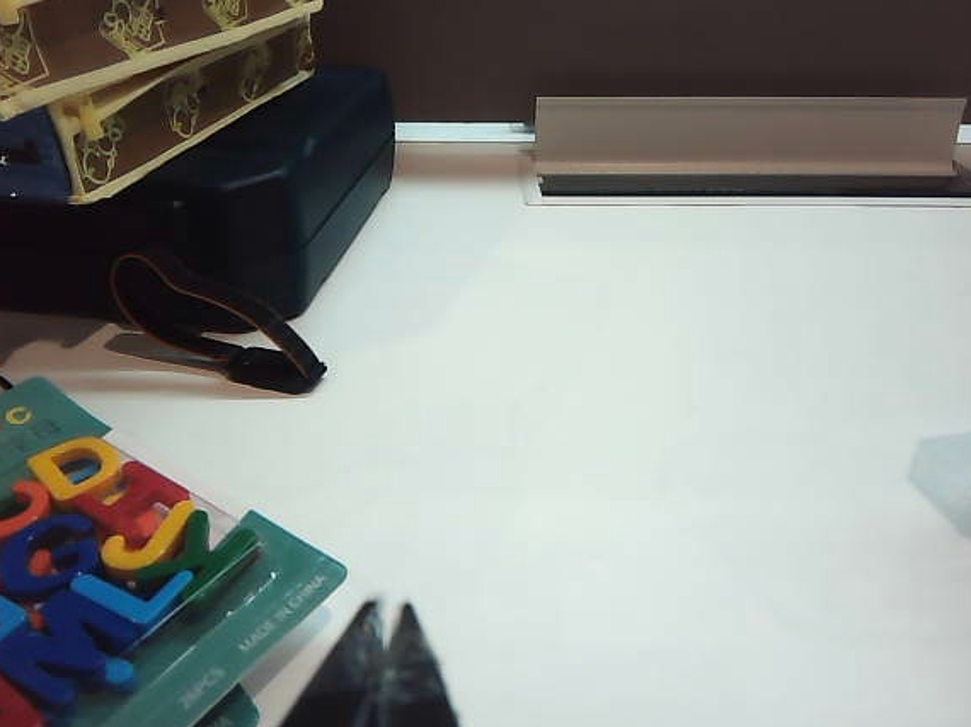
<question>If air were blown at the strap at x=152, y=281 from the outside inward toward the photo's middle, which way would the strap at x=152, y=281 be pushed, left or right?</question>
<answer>right</answer>
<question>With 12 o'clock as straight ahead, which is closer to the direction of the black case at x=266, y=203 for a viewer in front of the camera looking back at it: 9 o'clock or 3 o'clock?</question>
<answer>3 o'clock</answer>
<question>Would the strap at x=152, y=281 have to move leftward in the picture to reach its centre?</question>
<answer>no</answer>
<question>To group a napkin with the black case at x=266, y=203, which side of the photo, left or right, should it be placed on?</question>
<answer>left</answer>
